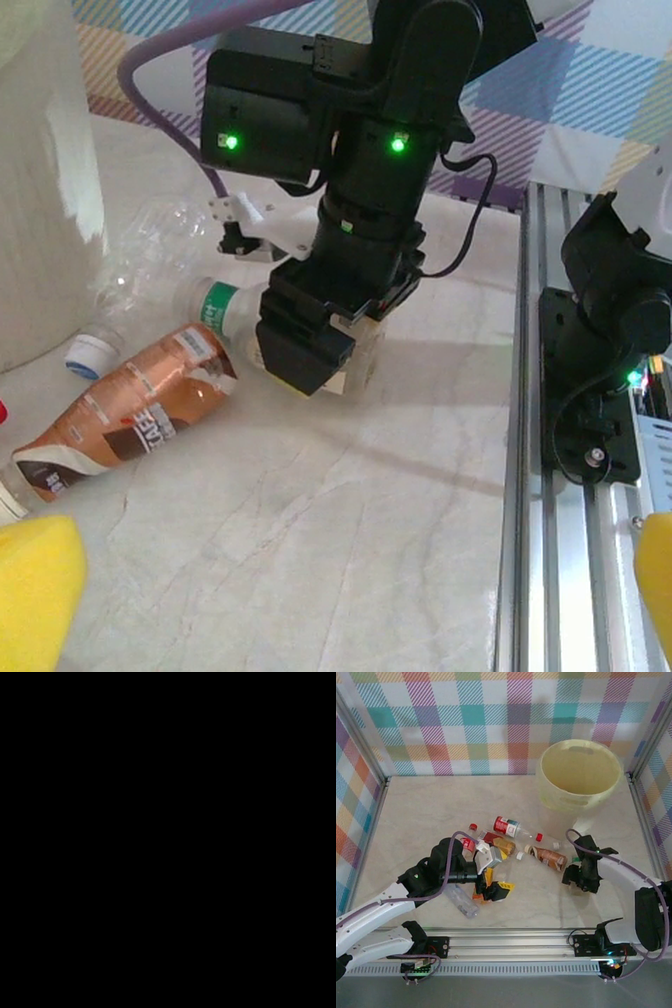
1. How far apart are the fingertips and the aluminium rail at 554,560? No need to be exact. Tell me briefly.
The aluminium rail at 554,560 lies roughly 31 cm from the fingertips.
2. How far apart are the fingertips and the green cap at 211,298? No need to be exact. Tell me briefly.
The green cap at 211,298 lies roughly 35 cm from the fingertips.
